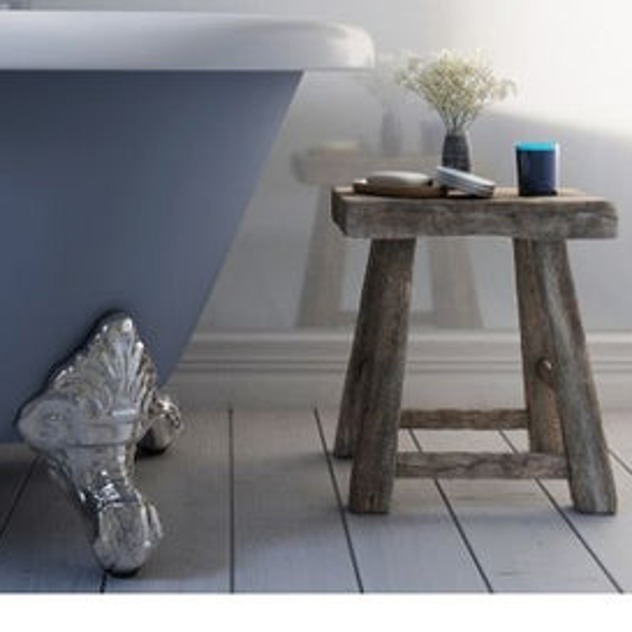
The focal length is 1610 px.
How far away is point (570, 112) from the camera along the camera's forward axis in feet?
9.85

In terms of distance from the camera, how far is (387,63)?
116 inches

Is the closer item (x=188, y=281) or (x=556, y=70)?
(x=188, y=281)

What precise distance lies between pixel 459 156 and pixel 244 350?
0.60 metres

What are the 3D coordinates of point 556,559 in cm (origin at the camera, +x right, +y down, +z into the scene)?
(31, 31, 216)

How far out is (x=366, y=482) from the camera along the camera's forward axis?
7.68ft

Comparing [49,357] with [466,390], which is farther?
[466,390]

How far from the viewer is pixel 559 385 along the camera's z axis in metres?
2.35

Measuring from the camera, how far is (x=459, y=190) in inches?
94.9

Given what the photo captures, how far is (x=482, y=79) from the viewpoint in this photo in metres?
2.65

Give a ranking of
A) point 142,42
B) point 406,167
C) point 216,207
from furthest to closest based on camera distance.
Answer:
point 406,167 > point 216,207 > point 142,42

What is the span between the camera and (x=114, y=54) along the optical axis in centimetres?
182

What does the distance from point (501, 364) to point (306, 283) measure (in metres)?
0.39

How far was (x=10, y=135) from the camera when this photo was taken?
1951 millimetres

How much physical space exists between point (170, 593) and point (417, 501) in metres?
0.56

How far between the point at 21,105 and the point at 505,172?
4.24 feet

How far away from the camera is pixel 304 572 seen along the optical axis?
2063 mm

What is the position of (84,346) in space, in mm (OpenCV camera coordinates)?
(-299, 39, 2071)

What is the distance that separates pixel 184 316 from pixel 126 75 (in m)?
0.41

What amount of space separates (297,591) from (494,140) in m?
1.26

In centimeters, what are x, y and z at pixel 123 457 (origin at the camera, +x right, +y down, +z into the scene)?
(-25, 18, 206)

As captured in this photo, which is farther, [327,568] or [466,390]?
[466,390]

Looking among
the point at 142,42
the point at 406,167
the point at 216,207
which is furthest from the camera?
the point at 406,167
